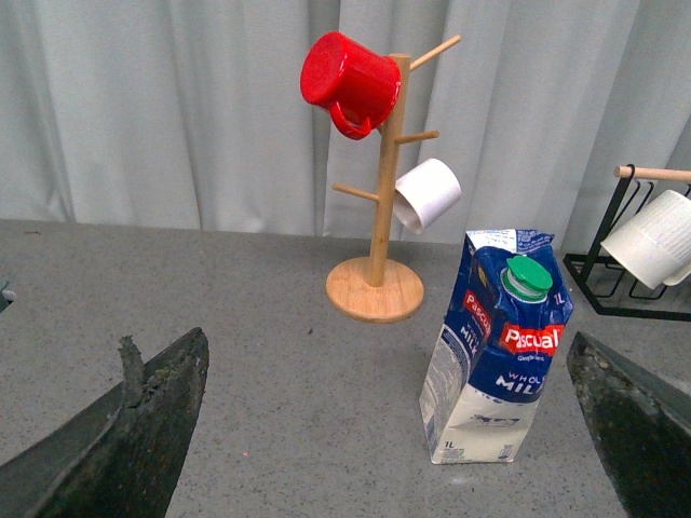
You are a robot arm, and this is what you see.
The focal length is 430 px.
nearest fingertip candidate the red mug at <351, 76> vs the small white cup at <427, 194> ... The red mug
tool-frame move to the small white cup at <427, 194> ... Right 3.4 inches, down 4.3 inches, forward 15.5 inches
